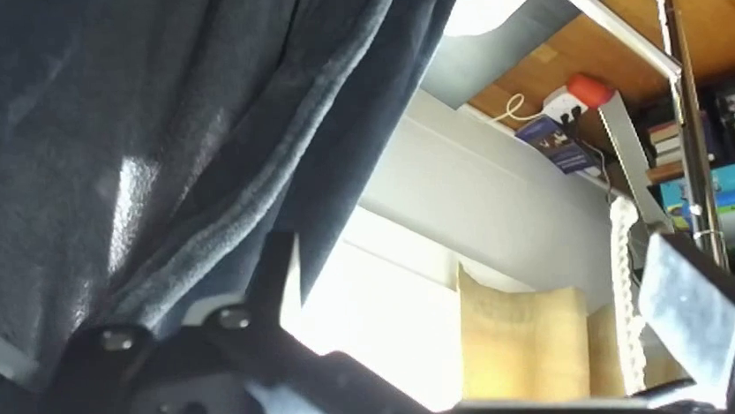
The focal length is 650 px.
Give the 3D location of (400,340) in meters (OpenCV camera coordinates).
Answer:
(0.066, 0.274, 1.344)

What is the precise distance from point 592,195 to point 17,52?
2.101 m

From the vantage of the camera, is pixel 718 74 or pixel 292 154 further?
pixel 718 74

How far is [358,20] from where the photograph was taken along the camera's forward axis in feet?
1.309

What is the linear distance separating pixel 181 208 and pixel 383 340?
1040 mm

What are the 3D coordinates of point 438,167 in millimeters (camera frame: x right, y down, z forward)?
(189, -108, 1752)

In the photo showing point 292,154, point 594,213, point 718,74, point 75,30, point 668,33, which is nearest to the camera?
point 75,30

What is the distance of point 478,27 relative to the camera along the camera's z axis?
1161 mm

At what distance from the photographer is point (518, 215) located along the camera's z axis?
73.26 inches

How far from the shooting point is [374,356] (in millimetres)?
1296

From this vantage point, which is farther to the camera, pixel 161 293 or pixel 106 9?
pixel 106 9

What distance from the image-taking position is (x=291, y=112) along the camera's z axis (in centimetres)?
34.7

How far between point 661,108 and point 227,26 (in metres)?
1.808

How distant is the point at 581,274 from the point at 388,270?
29.41 inches

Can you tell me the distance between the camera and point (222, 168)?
333 millimetres

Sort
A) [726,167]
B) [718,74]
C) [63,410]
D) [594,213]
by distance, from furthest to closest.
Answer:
[594,213], [718,74], [726,167], [63,410]

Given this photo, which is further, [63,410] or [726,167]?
[726,167]

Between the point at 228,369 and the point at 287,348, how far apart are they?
0.42 inches

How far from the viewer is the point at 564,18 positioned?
119.4cm

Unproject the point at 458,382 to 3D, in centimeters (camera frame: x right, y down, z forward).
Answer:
(18.2, 35.4, 132.7)

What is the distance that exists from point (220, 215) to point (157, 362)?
194mm

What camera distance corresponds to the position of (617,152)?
1935mm

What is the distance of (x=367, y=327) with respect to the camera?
1321mm
